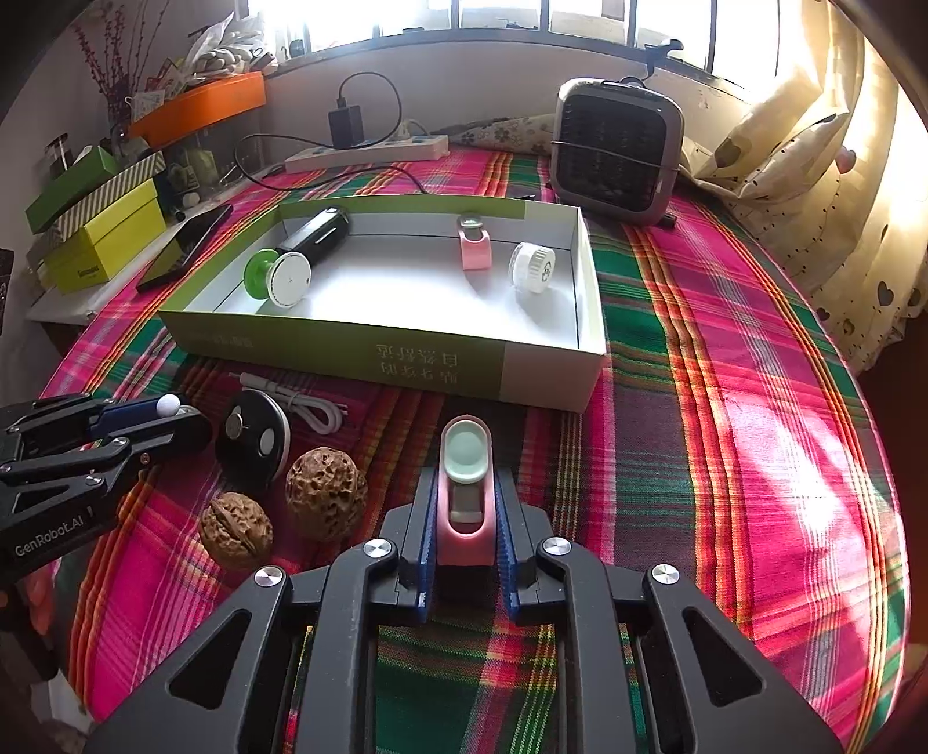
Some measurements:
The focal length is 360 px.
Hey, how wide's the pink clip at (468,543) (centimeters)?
1.7 centimeters
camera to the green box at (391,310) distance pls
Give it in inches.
7.6 inches
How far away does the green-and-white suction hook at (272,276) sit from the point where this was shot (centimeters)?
17.5 centimeters
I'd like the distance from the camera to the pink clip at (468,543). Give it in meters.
0.098 meters
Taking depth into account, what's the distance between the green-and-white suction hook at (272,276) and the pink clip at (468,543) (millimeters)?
173 millimeters
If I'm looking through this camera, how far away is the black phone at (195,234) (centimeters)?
29.5 centimeters
